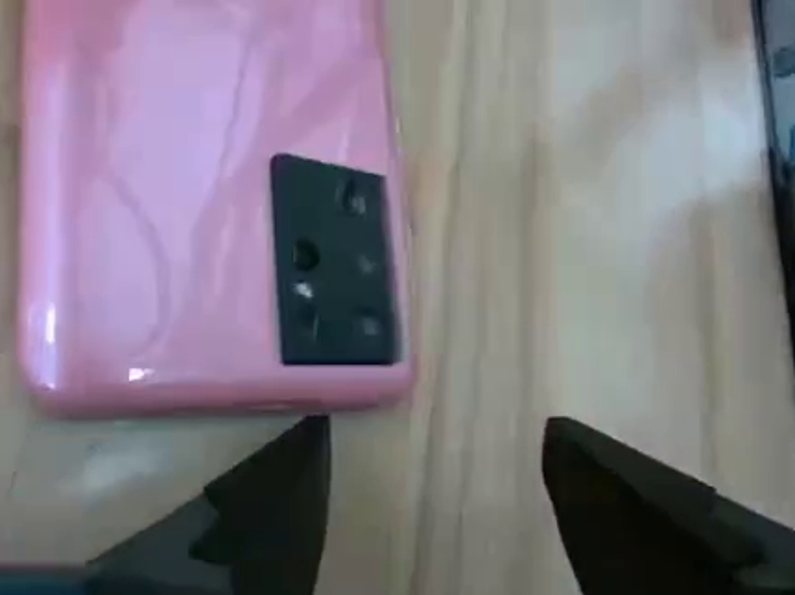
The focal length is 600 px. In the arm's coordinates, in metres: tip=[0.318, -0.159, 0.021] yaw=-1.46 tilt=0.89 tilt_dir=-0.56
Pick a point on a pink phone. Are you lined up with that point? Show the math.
Pink phone: pixel (214, 269)
Going straight down, the gripper lands at: (348, 458)
Offset right in the picture ~ -0.039 m
Offset up in the picture ~ 0.030 m
Picture right, in the arm's axes = (cos(yaw), sin(yaw)) = (cos(-1.46), sin(-1.46)) = (0.111, -0.994)
Picture up, in the arm's axes = (-sin(yaw), cos(yaw)) = (0.994, 0.111)
Move = offset right * picture right + offset up * picture up = -0.039 * (0.111, -0.994) + 0.030 * (0.994, 0.111) = (0.025, 0.042) m
New position = tip + move = (0.318, -0.159) + (0.025, 0.042) = (0.343, -0.117) m
Length of the move = sqrt(0.025**2 + 0.042**2) = 0.049 m
Lined up (within 0.02 m)? 0.049 >= 0.02, so no
